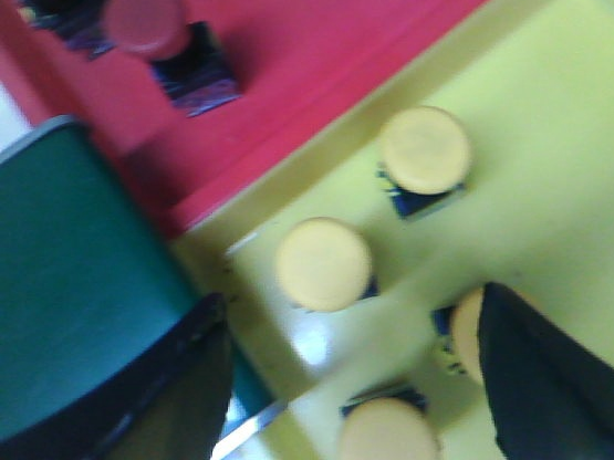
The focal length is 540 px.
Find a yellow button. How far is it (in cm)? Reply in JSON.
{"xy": [426, 149], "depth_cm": 22.4}
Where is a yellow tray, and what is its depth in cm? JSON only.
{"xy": [573, 81], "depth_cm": 30.3}
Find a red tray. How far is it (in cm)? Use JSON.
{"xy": [318, 12], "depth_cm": 33.0}
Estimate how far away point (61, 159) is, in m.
0.239
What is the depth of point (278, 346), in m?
0.277
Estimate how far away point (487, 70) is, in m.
0.309
